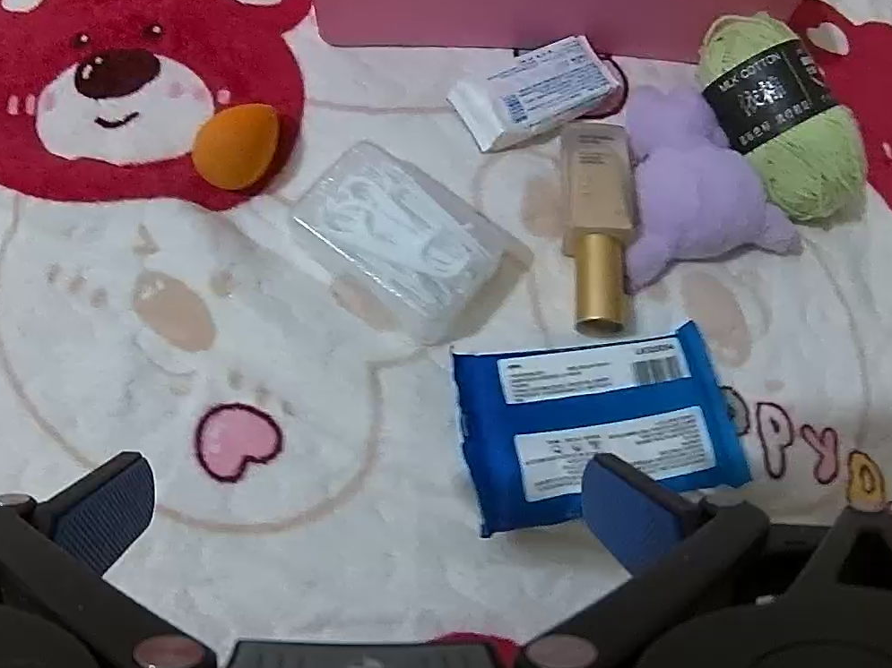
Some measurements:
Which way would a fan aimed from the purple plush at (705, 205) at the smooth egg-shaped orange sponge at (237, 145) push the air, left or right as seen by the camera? left
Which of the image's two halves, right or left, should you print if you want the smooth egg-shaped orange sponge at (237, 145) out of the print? right
